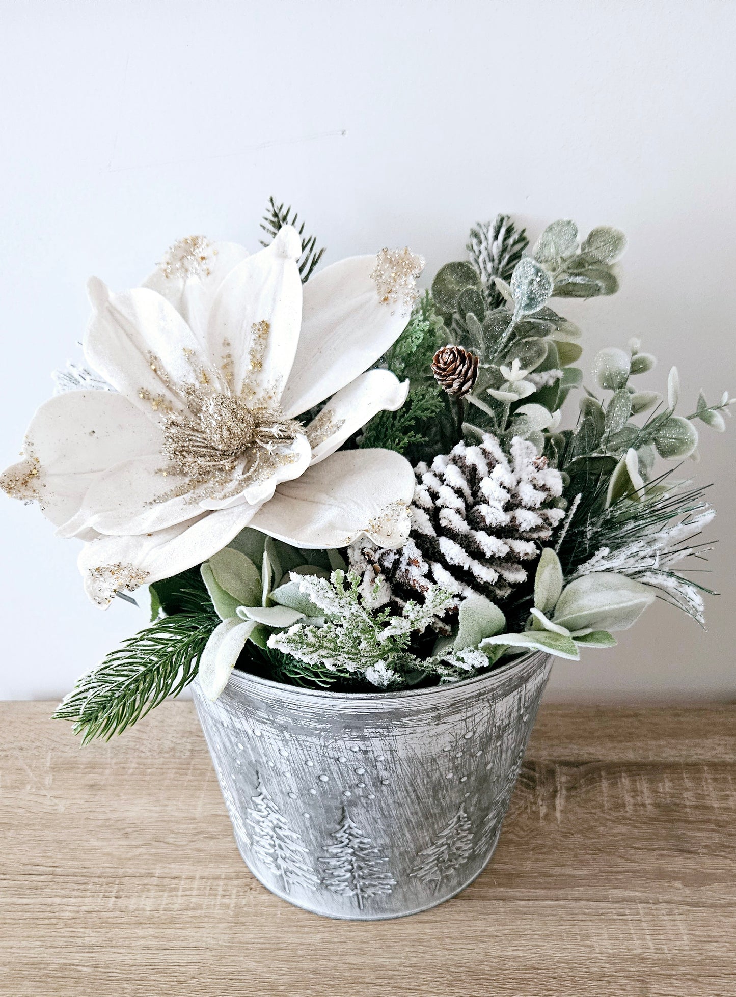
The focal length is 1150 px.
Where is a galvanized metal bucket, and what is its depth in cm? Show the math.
Pixel: (370, 784)
Opposite edges: (226, 806), (520, 764)
Size in pixels = √((520 - 226)² + (806 - 764)²) = 297 px
Physical size ≈ 13.5 cm
Distance = focal length · physical size / size in pixels = 1150 · 13.5 / 297 = 52.3 cm
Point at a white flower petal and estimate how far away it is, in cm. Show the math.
Pixel: (157, 553)
Opposite edges: (83, 577), (254, 509)
Size in pixels = √((254 - 83)² + (577 - 509)²) = 184 px
Physical size ≈ 7.7 cm
Distance = focal length · physical size / size in pixels = 1150 · 7.7 / 184 = 48.1 cm
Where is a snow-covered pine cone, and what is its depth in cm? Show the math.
Pixel: (470, 523)
Opposite edges: (366, 583), (551, 468)
Size in pixels = √((551 - 366)² + (583 - 468)²) = 218 px
Physical size ≈ 9.0 cm
Distance = focal length · physical size / size in pixels = 1150 · 9.0 / 218 = 47.5 cm
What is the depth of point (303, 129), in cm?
57.3
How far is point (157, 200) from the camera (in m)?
0.59
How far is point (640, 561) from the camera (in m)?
0.49
